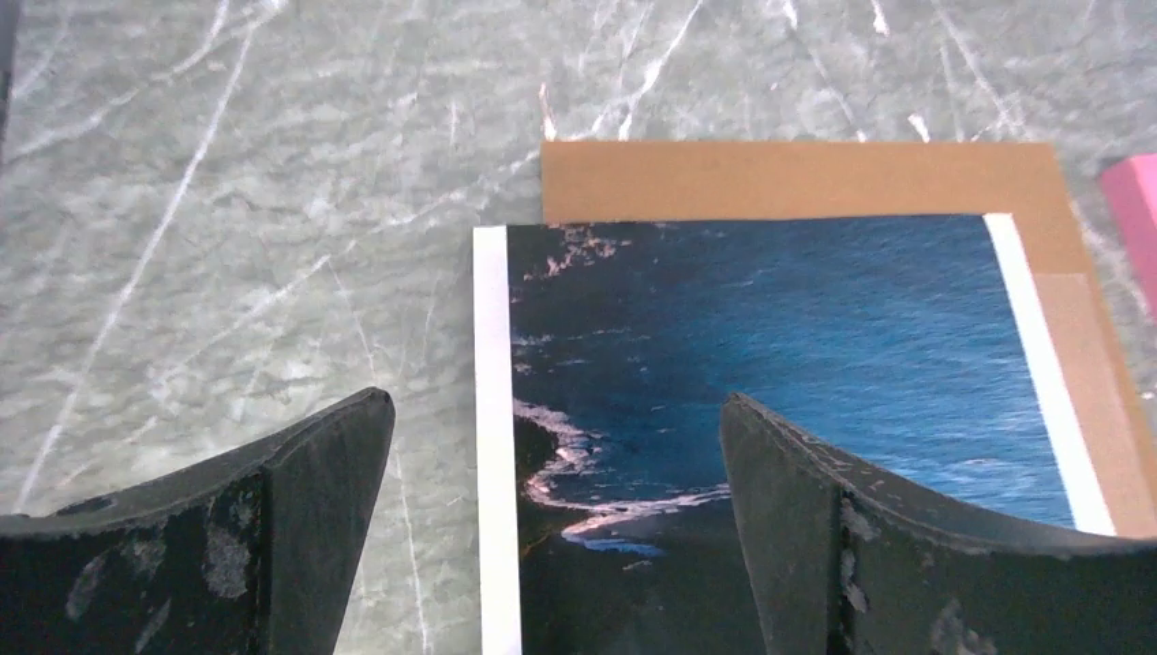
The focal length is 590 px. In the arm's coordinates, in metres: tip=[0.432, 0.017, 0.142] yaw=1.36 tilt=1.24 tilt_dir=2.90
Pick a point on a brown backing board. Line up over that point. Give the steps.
Brown backing board: pixel (640, 180)
Where the gripper would land: (543, 464)
Error right in the image ≈ 0.048 m
Error up in the image ≈ 0.151 m
Image right, in the arm's axes = (cos(yaw), sin(yaw)) = (cos(1.36), sin(1.36)) = (0.209, 0.978)
Image up, in the arm's axes = (-sin(yaw), cos(yaw)) = (-0.978, 0.209)
Move = error right * image right + error up * image up = 0.048 * (0.209, 0.978) + 0.151 * (-0.978, 0.209) = (-0.138, 0.079) m
Goal = tip + move = (0.432, 0.017) + (-0.138, 0.079) = (0.294, 0.096) m
Length of the move = sqrt((-0.138)^2 + 0.079^2) = 0.159 m
Lined up already (within 0.02 m)? 0.159 >= 0.02, so no
